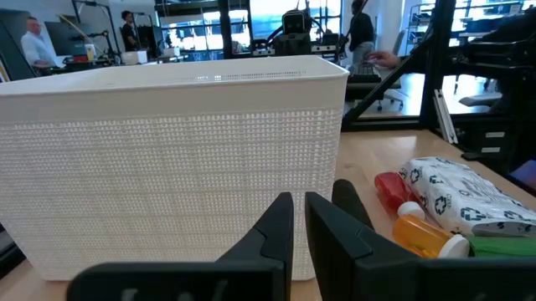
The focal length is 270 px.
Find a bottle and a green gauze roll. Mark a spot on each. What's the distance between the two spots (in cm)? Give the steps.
Bottle: at (397, 196), depth ≈ 40.1 cm
Green gauze roll: at (488, 247), depth ≈ 28.4 cm
Offset in the image plane ≈ 5.5 cm
Depth offset = 40.1 - 28.4 = 11.7 cm
Straight-line distance = sqrt(offset in the image plane^2 + depth offset^2) = sqrt(5.5^2 + 11.7^2) = 12.9 cm
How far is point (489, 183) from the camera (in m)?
0.387
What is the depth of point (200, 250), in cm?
27.7
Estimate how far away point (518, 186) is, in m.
0.449
